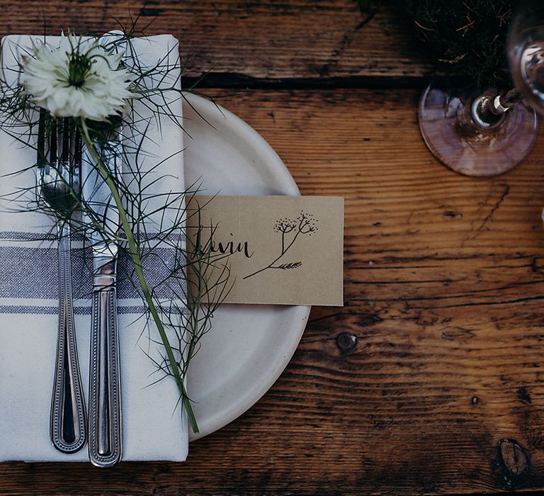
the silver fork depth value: 0.438 metres.
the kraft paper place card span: 0.094 metres.
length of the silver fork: 0.180 metres.
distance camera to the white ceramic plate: 0.478 metres.
